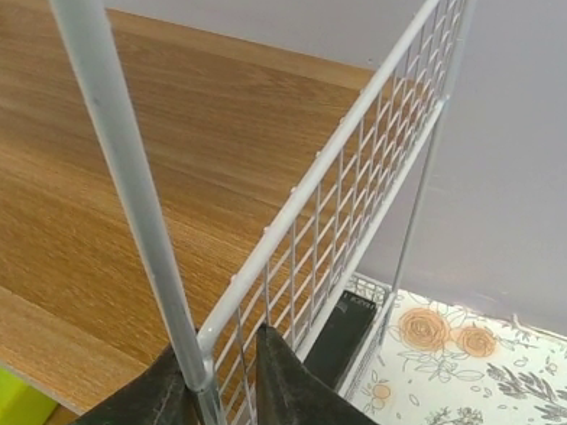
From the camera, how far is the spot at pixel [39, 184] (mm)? 225 millimetres
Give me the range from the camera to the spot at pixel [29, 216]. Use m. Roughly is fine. 0.21 metres
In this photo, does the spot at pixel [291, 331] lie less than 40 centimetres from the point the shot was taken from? Yes
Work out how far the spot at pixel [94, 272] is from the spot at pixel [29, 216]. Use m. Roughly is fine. 0.04 metres
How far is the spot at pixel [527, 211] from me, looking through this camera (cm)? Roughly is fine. 40 centimetres
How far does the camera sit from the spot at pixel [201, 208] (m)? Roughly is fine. 0.21 metres
